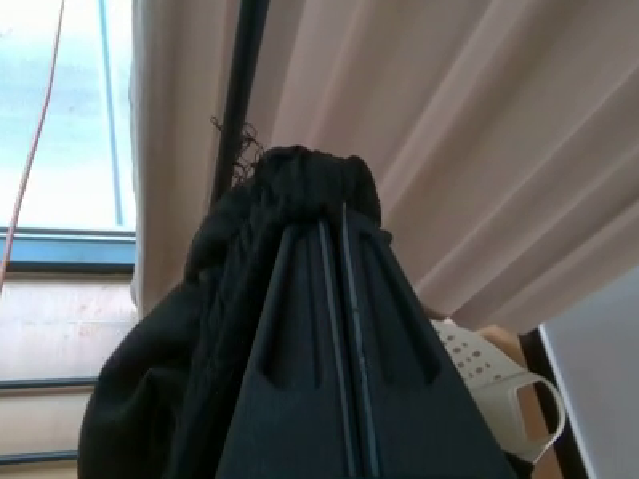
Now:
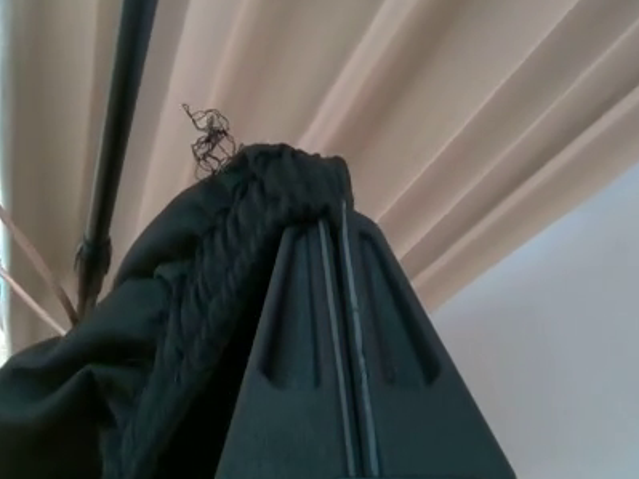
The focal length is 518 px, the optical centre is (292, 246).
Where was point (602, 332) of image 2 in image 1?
out of view
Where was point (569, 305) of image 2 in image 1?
out of view
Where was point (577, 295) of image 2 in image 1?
out of view
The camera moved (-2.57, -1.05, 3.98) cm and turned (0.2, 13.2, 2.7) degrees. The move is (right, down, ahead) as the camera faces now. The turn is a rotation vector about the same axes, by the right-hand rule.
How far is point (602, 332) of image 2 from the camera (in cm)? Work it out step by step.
In image 1: out of view, so can't triangulate
Depth ≈ 106.5 cm
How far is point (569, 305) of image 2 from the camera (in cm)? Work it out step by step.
In image 1: out of view, so can't triangulate
Depth ≈ 112.6 cm
